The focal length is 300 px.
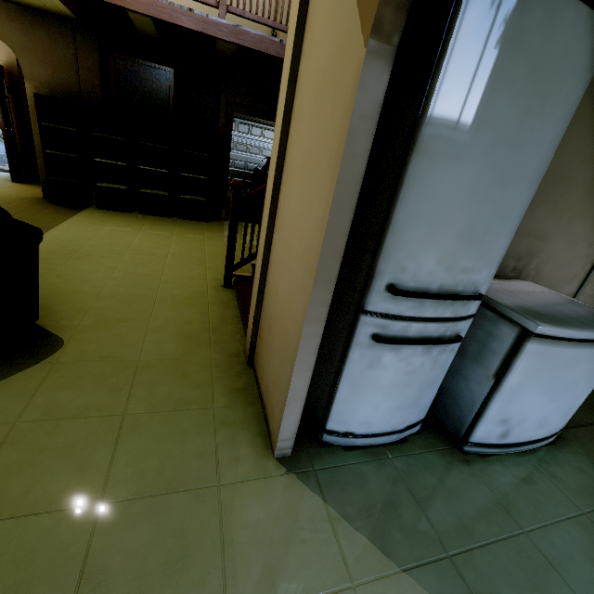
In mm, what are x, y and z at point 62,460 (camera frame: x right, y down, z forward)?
(-1123, 785, 1424)

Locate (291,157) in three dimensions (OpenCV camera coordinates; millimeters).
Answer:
(-27, -734, 1562)

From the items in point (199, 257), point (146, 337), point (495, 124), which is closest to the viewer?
point (495, 124)

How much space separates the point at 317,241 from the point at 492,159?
768 mm

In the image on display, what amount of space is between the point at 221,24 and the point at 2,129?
16.6ft

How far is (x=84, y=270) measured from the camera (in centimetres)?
323

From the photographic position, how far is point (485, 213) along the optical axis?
1.29 metres

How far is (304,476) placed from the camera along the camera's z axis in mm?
1579

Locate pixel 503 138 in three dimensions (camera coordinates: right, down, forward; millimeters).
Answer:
(803, -616, 1155)

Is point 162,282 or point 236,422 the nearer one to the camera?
point 236,422

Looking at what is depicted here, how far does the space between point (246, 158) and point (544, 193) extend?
11083mm

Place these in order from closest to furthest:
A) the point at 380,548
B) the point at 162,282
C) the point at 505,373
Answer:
the point at 380,548 < the point at 505,373 < the point at 162,282

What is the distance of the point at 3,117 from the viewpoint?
5.72 metres

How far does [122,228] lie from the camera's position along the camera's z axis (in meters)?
4.76

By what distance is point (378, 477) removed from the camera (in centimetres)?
165

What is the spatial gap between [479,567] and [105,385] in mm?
2207

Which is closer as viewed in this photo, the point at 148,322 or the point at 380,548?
the point at 380,548

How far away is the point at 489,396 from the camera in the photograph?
1775 mm

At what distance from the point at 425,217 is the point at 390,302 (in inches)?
15.9

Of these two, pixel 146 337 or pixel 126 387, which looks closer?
pixel 126 387

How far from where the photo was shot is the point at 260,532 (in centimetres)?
131

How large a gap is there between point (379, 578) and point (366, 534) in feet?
0.53

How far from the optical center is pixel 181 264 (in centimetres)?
390
